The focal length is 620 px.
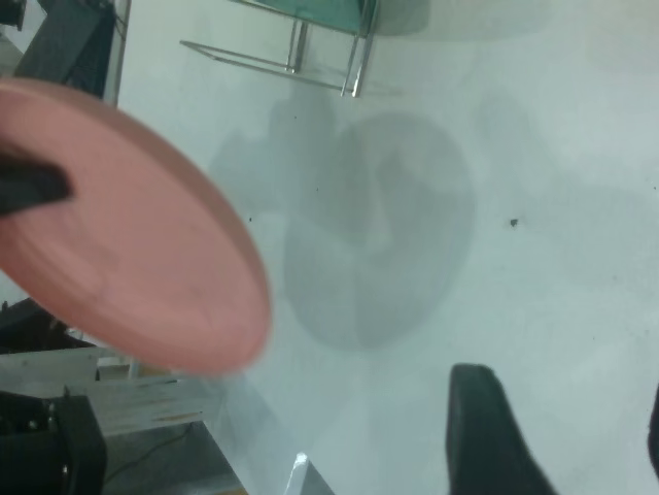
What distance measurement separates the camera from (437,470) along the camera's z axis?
0.370 meters

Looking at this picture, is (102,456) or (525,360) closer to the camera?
(525,360)

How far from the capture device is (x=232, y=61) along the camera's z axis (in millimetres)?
592

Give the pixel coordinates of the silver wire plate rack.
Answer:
(309, 61)

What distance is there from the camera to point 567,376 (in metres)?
0.301

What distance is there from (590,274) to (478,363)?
8.4 cm

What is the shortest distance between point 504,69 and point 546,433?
18.7cm

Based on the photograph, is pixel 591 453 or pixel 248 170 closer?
pixel 591 453

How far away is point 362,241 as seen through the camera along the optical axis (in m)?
0.429

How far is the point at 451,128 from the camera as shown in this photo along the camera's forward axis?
1.192 ft

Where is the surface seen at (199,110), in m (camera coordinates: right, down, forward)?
(-0.130, -0.148, 0.656)

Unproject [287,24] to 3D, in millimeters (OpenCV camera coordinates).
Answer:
(-29, -186, 511)

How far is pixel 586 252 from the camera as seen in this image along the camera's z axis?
29.3 centimetres

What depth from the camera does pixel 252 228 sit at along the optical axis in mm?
561

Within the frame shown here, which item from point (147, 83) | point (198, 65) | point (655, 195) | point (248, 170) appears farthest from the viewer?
point (147, 83)

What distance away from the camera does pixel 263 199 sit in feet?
1.789

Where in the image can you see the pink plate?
(125, 237)

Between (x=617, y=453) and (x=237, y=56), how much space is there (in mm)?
458

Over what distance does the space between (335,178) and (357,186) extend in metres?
0.028
